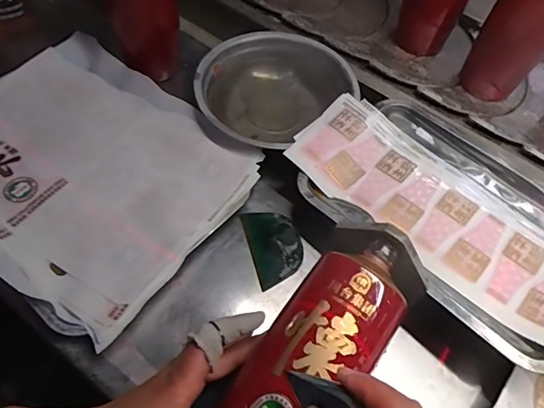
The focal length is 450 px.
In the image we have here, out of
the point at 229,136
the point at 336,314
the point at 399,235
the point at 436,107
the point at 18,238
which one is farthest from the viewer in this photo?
the point at 436,107

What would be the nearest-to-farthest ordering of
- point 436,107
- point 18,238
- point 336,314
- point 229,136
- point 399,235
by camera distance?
1. point 336,314
2. point 399,235
3. point 18,238
4. point 229,136
5. point 436,107

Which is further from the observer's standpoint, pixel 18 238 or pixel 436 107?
pixel 436 107

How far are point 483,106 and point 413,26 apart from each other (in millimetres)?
151

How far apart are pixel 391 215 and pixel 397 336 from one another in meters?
0.12

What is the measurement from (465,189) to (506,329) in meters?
0.16

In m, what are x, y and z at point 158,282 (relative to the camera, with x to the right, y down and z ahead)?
(-0.112, 0.077, 0.439)

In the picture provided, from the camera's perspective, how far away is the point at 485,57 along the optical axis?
23.72 inches

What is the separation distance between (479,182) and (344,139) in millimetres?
164

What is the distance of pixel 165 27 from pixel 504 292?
52.5 cm

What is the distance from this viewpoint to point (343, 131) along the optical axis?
1.752ft

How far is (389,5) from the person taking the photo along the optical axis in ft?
2.44

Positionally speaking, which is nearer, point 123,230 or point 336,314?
point 336,314

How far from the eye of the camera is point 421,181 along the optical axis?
50.3 cm

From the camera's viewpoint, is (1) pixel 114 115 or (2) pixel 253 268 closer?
(2) pixel 253 268

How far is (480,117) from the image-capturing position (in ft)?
1.97

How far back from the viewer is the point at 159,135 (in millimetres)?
561

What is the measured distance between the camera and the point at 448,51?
0.68 meters

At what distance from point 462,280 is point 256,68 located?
1.276 feet

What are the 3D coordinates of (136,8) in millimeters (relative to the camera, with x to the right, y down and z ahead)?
(-171, -245, 562)

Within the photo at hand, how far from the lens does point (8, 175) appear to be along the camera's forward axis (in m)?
0.51

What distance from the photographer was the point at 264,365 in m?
0.33

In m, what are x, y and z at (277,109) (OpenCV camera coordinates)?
(0.008, -0.131, 0.617)
